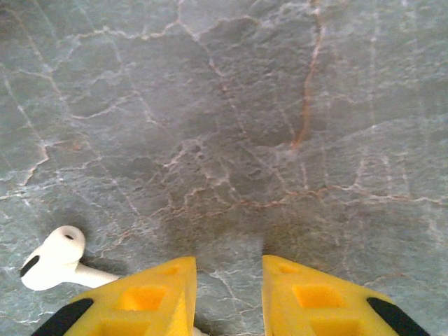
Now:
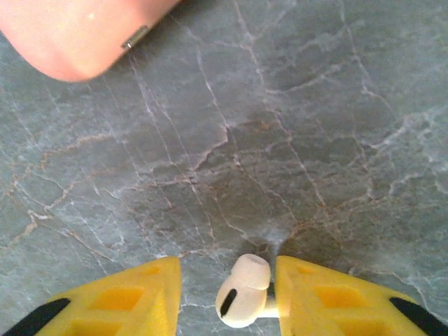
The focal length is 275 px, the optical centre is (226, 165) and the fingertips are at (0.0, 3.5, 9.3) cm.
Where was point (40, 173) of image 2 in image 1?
out of view
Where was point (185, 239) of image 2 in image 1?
[28, 250]
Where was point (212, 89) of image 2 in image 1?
[25, 112]
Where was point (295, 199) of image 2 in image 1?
[115, 211]
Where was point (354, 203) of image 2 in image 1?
[161, 212]
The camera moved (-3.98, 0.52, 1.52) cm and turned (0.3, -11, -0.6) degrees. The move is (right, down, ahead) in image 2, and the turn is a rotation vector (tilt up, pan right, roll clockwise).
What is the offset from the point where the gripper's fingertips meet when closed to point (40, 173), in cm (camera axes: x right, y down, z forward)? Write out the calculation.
Match in image 1: out of view, so can't triangulate
Depth by eye ≈ 11.2 cm
Right of the camera = (x - centre x) · depth / focal length = (40 - 226) · 11.2 / 275 = -7.6 cm
Down from the camera = (y - centre y) · depth / focal length = (173 - 165) · 11.2 / 275 = 0.3 cm
From the fingertips = (right, down, depth) - fingertips = (-7.6, 0.3, 11.2) - (0.0, 3.5, 9.3) = (-7.6, -3.2, 1.9) cm
Between the fingers? no
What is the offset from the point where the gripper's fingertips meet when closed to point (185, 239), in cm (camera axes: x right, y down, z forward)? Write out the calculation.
Match in image 1: (28, 250)
Lens distortion: small
Without the rotation = (28, 250) rotated by (-0.3, 11, 0.6) degrees = (98, 241)
Parallax in x = 98 - 185 = -87 px
Pixels from centre = 98 - 226 = -128 px
Depth = (focal length · move right - pixels from centre · move ahead) / parallax = (275 · (-3.98) - (-128) · 1.52) / (-87) = (-1094.5 - (-194.56)) / (-87) = -899.94 / (-87) = 10.3 cm
Right of the camera = (x - centre x) · depth / focal length = (185 - 226) · 10.3 / 275 = -1.5 cm
Down from the camera = (y - centre y) · depth / focal length = (239 - 165) · 10.3 / 275 = 2.8 cm
From the fingertips = (right, down, depth) - fingertips = (-1.5, 2.8, 10.3) - (0.0, 3.5, 9.3) = (-1.5, -0.7, 1.0) cm
Between the fingers? maybe
